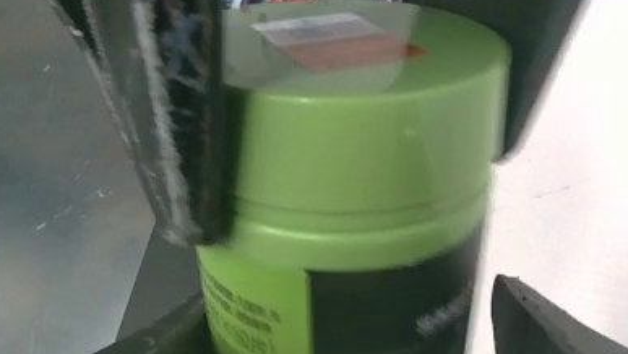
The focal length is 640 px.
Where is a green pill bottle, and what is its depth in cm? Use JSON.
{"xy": [367, 104], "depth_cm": 7.5}
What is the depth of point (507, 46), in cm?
9.6
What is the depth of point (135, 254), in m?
0.426
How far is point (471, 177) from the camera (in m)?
0.089
